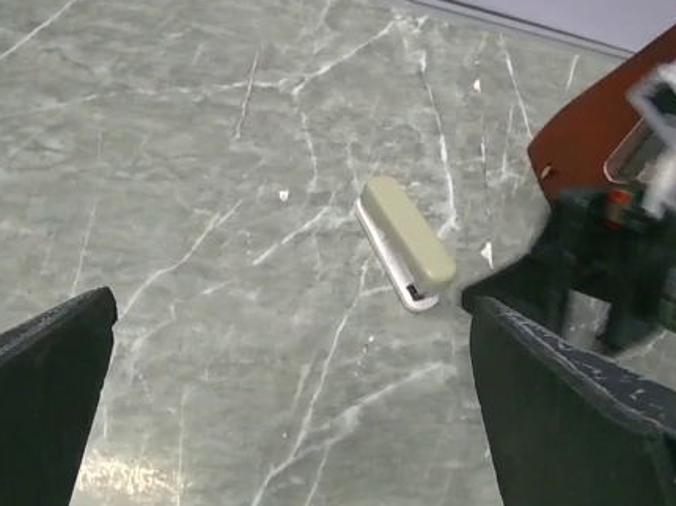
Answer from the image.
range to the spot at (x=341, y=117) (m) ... 0.554
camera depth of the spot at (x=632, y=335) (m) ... 0.342
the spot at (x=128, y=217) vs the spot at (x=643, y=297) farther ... spot at (x=128, y=217)
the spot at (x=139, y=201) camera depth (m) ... 0.461
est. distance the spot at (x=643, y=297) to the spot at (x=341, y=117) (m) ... 0.312
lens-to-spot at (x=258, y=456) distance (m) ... 0.396
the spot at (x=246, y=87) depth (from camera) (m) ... 0.541
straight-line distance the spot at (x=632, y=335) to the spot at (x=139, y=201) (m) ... 0.344
